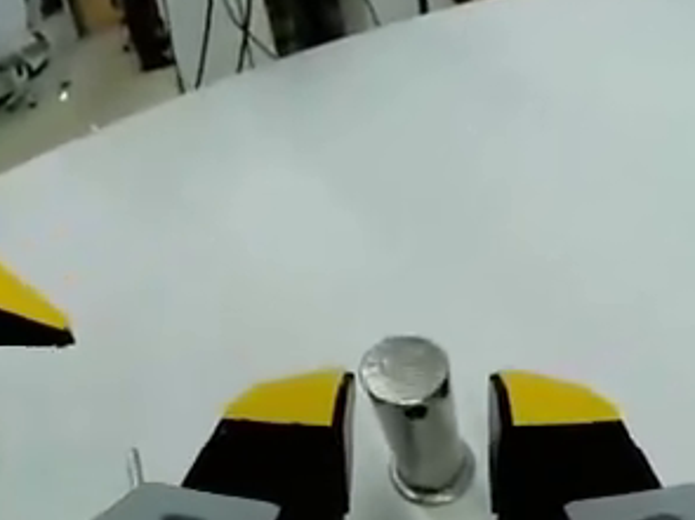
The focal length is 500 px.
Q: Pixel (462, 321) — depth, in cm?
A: 19.1 cm
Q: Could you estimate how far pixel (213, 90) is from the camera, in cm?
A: 43.4 cm
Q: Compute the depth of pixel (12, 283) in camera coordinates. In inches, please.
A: 4.6 in
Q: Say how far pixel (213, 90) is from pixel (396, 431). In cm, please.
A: 39.9 cm
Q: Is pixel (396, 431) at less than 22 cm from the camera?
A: yes
